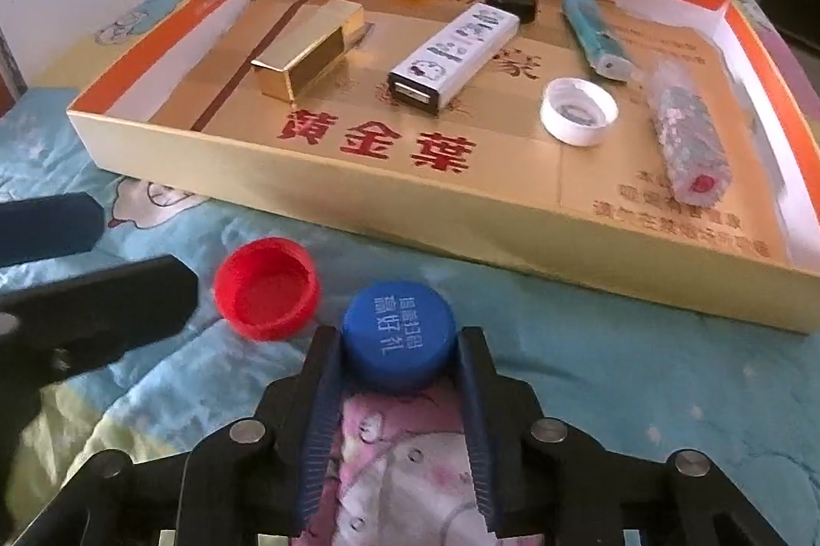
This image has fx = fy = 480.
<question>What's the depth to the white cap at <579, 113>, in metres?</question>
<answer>~0.180m</answer>
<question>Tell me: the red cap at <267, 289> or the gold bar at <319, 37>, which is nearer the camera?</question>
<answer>the red cap</answer>
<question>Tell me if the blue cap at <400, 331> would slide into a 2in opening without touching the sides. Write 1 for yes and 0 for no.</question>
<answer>1</answer>
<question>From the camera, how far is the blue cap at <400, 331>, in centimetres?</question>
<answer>~11.6cm</answer>
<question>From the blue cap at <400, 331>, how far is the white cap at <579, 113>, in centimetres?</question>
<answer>~12.0cm</answer>
